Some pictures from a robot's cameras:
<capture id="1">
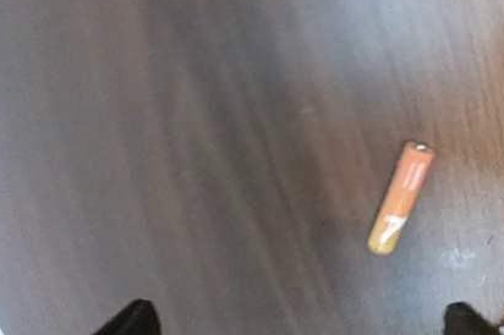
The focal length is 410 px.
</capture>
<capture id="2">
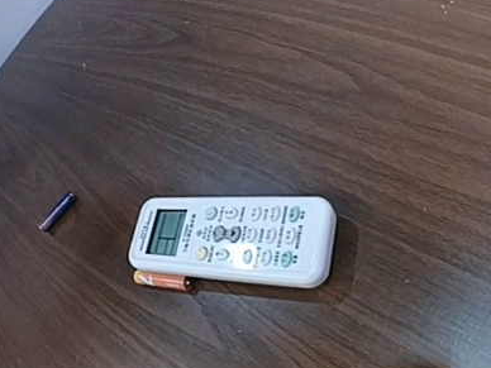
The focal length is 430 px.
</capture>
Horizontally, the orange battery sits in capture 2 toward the left.
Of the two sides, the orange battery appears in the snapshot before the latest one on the right.
